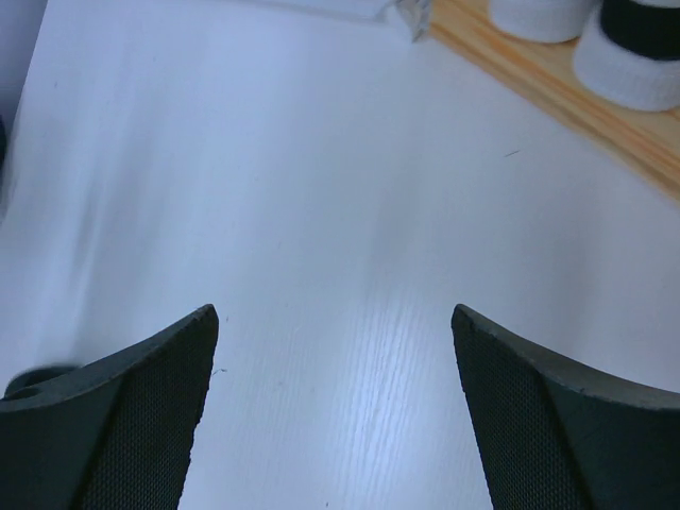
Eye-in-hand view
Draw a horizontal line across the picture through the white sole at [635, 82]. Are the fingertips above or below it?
below

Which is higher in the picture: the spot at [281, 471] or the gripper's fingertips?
the gripper's fingertips

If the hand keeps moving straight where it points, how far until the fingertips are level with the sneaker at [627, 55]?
148 mm

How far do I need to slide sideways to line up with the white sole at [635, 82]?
171 mm to the right

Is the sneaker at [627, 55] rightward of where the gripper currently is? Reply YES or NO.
YES

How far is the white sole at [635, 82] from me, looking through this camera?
232 mm

